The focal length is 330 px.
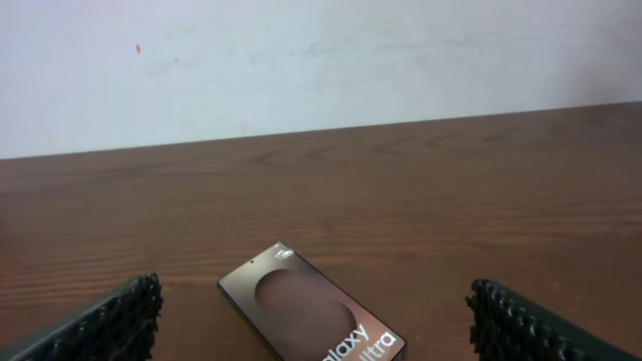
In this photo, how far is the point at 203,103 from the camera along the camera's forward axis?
1.846 feet

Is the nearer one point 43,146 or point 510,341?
point 510,341

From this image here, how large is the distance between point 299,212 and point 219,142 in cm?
26.5

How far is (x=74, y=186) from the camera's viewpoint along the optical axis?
476 millimetres

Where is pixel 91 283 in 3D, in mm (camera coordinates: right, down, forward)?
(-227, 100, 315)

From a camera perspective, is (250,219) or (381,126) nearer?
(250,219)

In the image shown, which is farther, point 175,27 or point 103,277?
point 175,27

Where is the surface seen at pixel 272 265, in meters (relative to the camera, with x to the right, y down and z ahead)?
(-0.049, 0.081, 0.313)

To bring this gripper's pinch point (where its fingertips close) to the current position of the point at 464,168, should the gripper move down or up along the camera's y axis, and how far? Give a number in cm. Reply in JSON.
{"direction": "up", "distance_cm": 5.1}

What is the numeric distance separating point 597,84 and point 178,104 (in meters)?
0.82

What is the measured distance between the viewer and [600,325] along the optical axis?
0.848 ft

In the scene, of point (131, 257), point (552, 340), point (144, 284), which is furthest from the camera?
point (131, 257)

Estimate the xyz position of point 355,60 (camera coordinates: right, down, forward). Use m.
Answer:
(0.055, -0.208, 0.563)

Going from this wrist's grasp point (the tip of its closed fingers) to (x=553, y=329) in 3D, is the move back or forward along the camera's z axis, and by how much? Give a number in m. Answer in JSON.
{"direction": "back", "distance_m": 0.030}

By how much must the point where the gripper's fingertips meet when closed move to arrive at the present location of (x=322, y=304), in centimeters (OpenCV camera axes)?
(0.0, 7.0, 17.9)

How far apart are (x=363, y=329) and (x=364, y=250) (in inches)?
3.90

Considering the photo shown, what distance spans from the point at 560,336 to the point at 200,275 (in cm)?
31.2

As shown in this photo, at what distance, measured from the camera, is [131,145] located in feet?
1.91

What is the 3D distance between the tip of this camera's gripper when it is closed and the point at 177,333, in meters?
0.23

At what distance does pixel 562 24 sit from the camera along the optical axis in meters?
0.59

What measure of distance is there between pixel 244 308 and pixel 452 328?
172 millimetres

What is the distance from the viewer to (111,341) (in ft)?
0.24

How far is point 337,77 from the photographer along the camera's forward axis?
574 millimetres

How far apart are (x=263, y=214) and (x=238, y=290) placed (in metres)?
0.12

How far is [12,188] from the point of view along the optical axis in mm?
477

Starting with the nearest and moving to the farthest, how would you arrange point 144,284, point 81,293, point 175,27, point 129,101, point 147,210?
point 144,284 < point 81,293 < point 147,210 < point 175,27 < point 129,101

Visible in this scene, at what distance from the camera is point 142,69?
0.52 meters
